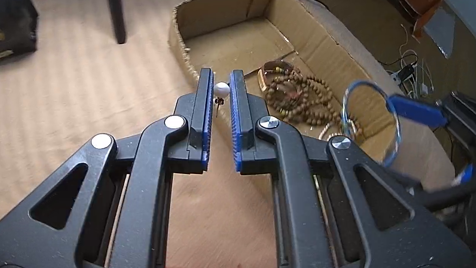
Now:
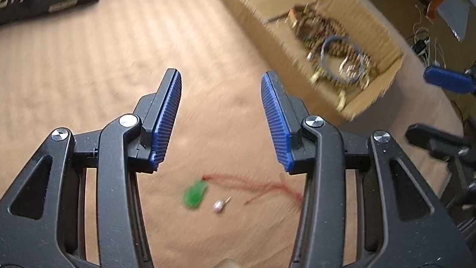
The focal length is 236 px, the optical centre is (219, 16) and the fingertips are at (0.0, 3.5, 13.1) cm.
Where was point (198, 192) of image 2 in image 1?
out of view
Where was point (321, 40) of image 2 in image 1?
[299, 107]
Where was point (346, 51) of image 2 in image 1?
[329, 117]
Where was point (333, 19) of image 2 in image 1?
[315, 78]
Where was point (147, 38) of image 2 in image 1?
[83, 104]
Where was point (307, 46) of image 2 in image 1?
[281, 113]
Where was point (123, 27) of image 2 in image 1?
[57, 87]
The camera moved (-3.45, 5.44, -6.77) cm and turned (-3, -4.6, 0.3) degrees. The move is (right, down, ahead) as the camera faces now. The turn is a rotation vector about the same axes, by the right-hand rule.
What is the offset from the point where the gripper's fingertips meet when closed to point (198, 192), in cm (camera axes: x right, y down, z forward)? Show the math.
Same point in image 1: out of view, so can't triangulate
Depth by eye ≈ 17.5 cm
Right of the camera ≈ -2.0 cm
Down from the camera ≈ 16.5 cm
Offset = (right, down, depth) - fingertips = (-2.0, 16.5, 17.5) - (0.0, 3.5, 13.1) = (-2.0, 13.0, 4.4) cm
Between the fingers? no
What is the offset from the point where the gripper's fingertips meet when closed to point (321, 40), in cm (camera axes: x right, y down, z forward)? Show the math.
Same point in image 1: (299, 107)
Lens distortion: too large to triangulate
Depth by eye ≈ 30.0 cm
Right of the camera ≈ 14.0 cm
Down from the camera ≈ 3.3 cm
Offset = (right, down, depth) - fingertips = (14.0, 3.3, 30.0) - (0.0, 3.5, 13.1) = (14.0, -0.2, 16.9) cm
Between the fingers? no
